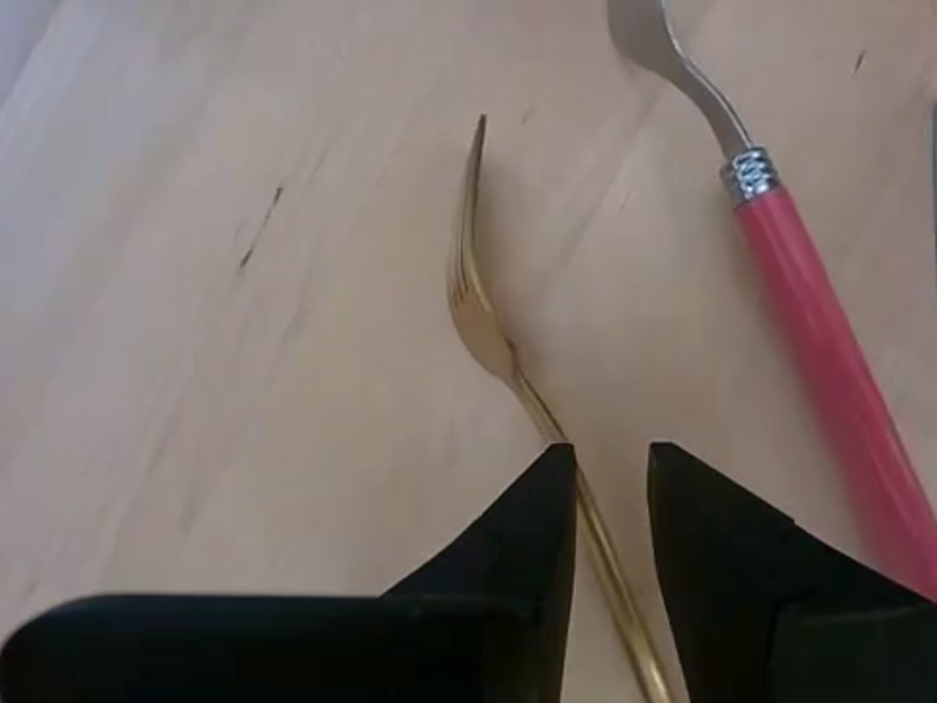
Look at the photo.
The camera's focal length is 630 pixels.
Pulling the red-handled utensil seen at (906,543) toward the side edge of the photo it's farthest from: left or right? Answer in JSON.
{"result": "left"}

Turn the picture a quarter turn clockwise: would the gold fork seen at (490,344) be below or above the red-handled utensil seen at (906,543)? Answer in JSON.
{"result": "above"}

